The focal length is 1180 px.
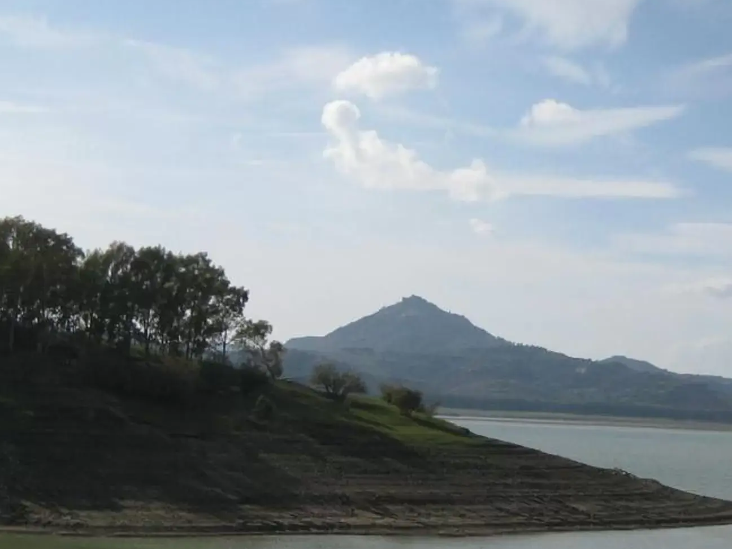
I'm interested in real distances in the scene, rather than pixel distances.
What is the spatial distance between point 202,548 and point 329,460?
2187 cm

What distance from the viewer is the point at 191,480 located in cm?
7138

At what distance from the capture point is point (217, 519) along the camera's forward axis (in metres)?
67.0

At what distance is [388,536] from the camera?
69.3 metres

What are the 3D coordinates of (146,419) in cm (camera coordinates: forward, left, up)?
(8011, 1460, -984)

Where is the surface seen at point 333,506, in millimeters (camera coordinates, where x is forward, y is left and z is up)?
(72807, 1978, -14467)

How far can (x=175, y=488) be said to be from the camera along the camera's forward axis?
2751 inches

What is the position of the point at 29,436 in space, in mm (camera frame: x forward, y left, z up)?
(71535, 19867, -9704)

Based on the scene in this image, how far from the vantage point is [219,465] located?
74437mm

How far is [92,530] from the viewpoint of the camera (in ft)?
203

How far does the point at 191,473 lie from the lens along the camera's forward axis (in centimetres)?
7223

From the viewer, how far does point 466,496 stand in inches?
3099

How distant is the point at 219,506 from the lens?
68.8 meters
